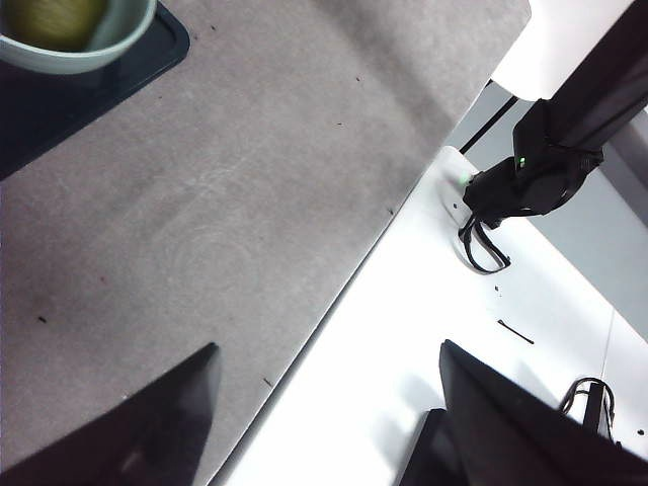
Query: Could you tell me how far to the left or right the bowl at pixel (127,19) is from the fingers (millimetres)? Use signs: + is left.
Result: +144
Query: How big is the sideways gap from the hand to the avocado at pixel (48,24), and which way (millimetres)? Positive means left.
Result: +189
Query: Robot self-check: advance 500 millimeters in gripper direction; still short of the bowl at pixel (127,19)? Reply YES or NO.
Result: NO.
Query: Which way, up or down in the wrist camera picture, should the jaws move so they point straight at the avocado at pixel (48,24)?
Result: up
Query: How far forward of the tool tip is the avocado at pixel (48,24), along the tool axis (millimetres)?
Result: 231
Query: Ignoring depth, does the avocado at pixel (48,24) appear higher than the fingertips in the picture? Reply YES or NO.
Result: YES.
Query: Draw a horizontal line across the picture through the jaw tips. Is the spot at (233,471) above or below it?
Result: Below.
